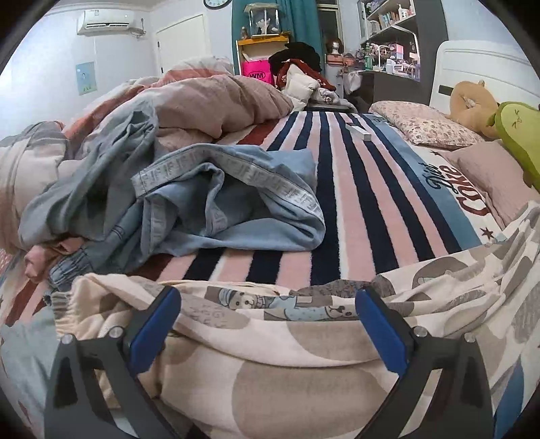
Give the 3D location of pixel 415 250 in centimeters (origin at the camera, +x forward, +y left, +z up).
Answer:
(21.9, -19.2, -3.0)

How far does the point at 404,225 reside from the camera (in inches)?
10.21

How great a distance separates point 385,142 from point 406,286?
1.781ft

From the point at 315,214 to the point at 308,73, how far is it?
177.6 cm

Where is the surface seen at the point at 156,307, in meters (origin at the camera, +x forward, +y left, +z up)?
(0.087, 0.056, -0.040)

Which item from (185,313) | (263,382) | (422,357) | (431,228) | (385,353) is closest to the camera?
(422,357)

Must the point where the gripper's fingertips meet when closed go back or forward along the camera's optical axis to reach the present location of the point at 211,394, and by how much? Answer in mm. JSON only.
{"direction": "back", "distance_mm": 24}

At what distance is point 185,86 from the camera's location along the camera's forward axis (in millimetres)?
443

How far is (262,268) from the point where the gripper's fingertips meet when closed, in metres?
0.097

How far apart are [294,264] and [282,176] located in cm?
10.4

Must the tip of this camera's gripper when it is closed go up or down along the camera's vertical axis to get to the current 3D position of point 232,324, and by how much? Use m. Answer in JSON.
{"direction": "down", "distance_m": 0.039}

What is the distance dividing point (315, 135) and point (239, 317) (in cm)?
61.4

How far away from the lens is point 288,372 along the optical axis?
0.122 m

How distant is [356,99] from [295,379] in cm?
206.6

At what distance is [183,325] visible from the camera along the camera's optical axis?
135 millimetres

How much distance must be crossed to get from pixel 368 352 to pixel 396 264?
4.91 inches

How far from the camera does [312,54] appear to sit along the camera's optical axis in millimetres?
1361

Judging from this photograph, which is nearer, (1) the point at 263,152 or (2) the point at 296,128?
(1) the point at 263,152

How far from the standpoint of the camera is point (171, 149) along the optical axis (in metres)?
0.454

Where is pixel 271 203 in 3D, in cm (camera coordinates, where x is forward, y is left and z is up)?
(25.6, -0.4, 3.0)

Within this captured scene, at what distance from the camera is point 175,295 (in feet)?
0.358

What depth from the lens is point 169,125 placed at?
456 millimetres

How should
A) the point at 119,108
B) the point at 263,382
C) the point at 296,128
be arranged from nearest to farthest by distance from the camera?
the point at 263,382
the point at 119,108
the point at 296,128

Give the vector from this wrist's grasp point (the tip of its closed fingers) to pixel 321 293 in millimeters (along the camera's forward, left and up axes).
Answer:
(42, -47, -23)

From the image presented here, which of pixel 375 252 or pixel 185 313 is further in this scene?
pixel 375 252

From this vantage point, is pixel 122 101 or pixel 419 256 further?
pixel 122 101

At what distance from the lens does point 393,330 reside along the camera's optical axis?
0.236 feet
